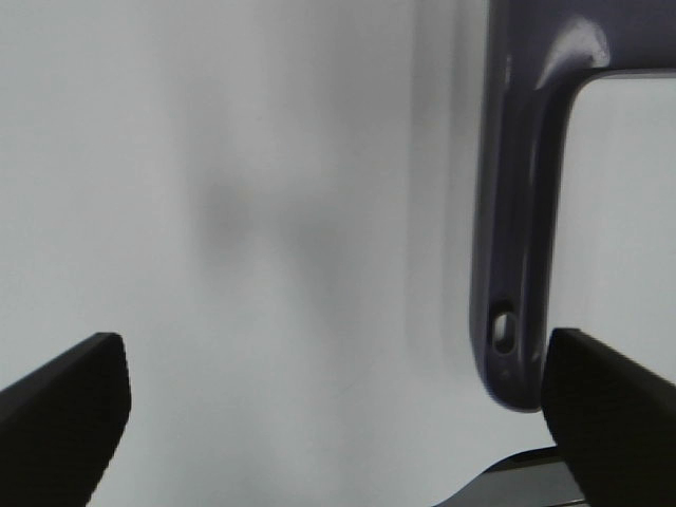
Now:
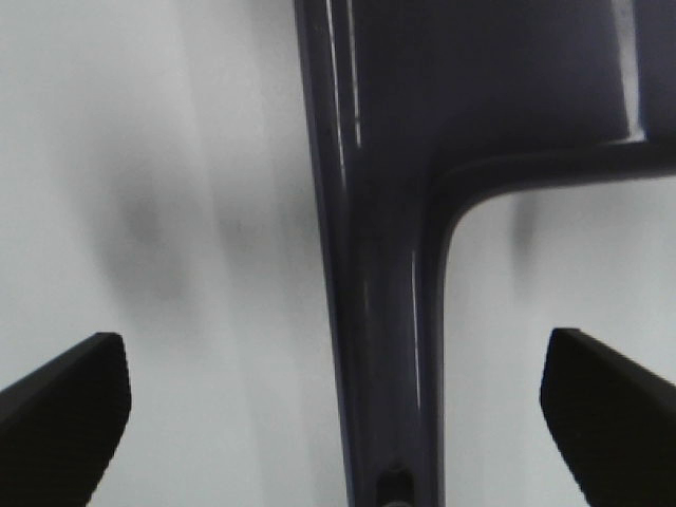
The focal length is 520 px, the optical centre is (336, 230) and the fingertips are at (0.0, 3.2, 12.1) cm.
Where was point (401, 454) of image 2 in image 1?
[507, 287]
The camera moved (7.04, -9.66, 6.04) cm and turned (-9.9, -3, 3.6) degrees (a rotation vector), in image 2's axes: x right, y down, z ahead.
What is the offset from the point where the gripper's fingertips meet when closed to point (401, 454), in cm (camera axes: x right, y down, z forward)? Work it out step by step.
Match in image 1: (507, 287)
Lens distortion: small
Corrected for the turn = (507, 287) rotated by (9.9, 3, -3.6) degrees = (538, 185)
Disparity in y = 185 - 454 = -269 px
Pixels from centre = 185 - 230 = -45 px
Depth = (focal length * move down - pixels from centre * move ahead) / disparity = (520 * (-9.66) - (-45) * 6.04) / (-269) = (-5023.2 - (-271.8)) / (-269) = -4751.4 / (-269) = 17.7 cm
Right of the camera = (x - centre x) * depth / focal length = (401 - 336) * 17.7 / 520 = 2.2 cm
Down from the camera = (y - centre y) * depth / focal length = (454 - 230) * 17.7 / 520 = 7.6 cm
From the fingertips = (right, down, depth) - fingertips = (2.2, 7.6, 17.7) - (0.0, 3.2, 12.1) = (2.2, 4.4, 5.6) cm
Between the fingers? no
